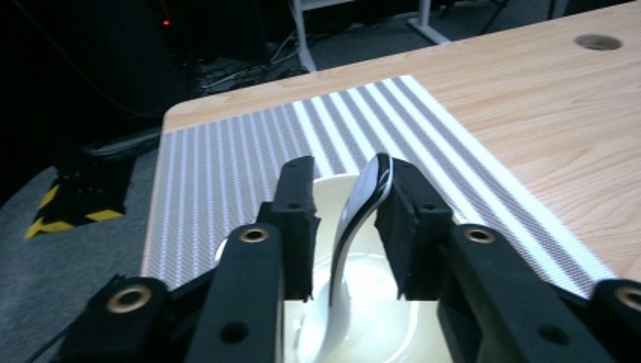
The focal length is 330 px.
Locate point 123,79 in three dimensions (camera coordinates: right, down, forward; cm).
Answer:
(-78.3, -40.7, 129.3)

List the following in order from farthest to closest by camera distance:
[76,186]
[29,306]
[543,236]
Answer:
[76,186] → [29,306] → [543,236]

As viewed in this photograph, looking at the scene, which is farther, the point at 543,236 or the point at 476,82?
the point at 476,82

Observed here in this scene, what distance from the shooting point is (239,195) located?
0.956 ft

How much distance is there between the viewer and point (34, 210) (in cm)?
125.8

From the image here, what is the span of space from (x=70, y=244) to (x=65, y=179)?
1.088 ft

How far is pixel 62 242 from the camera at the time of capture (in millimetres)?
1133

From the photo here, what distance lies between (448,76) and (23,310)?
127.8 cm

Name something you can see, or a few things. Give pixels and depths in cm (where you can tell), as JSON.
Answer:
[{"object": "bowl", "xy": [333, 197], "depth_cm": 20.3}, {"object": "white spoon", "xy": [356, 227]}]

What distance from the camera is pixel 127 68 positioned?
4.206 ft

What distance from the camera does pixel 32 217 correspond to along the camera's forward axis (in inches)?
48.70

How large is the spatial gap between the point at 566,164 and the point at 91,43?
146.1 cm

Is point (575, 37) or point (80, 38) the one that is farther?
point (80, 38)

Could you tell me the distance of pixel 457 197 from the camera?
263mm

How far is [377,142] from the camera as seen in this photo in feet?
1.053

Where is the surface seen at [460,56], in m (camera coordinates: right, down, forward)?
(0.182, -0.163, 0.425)

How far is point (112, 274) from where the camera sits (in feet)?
3.340

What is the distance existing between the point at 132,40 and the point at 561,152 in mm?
1430
